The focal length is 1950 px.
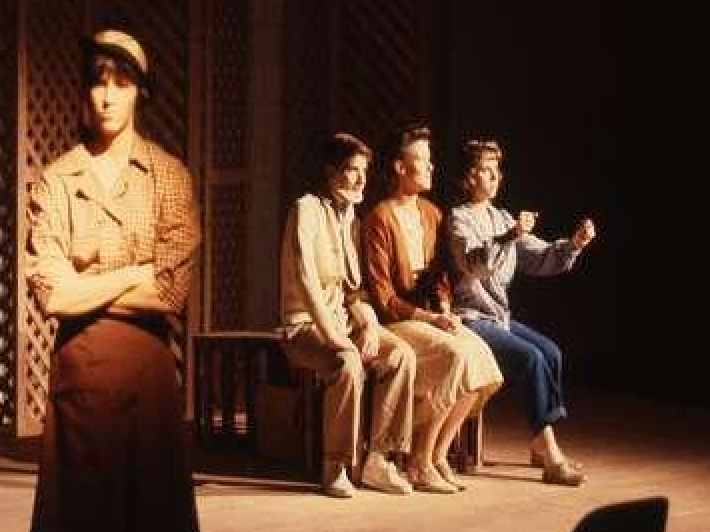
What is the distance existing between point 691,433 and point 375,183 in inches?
95.7

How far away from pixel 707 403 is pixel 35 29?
351 centimetres

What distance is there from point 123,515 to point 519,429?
3.83m

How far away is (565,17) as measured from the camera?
32.6 ft

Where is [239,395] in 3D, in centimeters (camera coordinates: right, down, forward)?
(-54, 60, 907)

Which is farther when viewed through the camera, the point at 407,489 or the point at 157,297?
the point at 407,489

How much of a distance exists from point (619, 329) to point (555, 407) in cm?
288

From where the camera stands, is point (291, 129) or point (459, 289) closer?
point (459, 289)

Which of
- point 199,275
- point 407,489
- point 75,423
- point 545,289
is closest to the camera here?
point 75,423

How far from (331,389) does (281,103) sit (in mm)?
3567

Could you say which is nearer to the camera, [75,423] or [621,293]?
[75,423]

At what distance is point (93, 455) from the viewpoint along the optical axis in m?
4.54

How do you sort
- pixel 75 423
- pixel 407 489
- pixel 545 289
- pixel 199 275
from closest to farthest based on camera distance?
pixel 75 423, pixel 407 489, pixel 199 275, pixel 545 289

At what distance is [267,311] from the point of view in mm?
10058

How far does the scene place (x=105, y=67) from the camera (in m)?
4.62

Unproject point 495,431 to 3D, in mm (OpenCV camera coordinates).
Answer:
(581, 684, 8113)

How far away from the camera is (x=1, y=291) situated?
936cm

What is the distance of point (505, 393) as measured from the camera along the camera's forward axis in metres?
9.17

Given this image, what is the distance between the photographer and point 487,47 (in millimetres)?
10305

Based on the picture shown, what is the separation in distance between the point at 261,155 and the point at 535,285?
5.25ft

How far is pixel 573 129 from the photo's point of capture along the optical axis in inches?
392

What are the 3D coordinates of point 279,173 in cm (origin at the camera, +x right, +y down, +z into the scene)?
(-39, -48, 1004)

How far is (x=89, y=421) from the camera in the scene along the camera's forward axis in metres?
4.54
